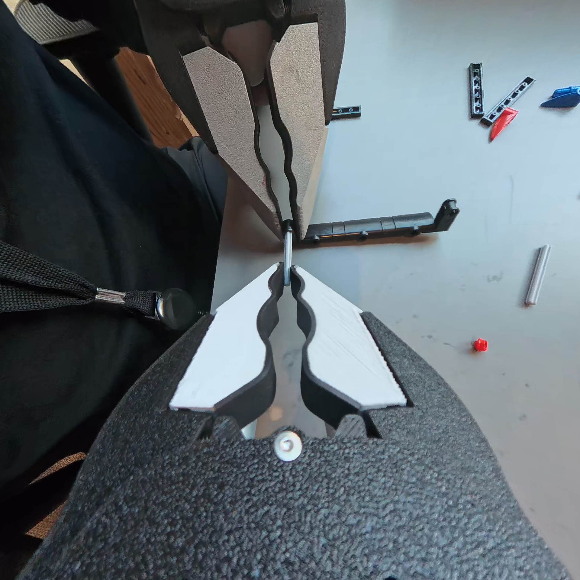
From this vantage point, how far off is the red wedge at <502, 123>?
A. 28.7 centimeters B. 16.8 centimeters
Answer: B
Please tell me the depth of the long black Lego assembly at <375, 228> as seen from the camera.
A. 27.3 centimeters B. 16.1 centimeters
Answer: B
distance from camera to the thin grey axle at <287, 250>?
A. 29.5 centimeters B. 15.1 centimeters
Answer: B
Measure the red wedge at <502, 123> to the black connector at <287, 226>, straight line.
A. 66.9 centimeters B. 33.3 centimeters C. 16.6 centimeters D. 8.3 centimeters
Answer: C
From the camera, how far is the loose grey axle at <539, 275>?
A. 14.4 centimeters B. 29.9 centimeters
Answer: A
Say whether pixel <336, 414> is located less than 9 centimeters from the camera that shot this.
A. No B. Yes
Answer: B
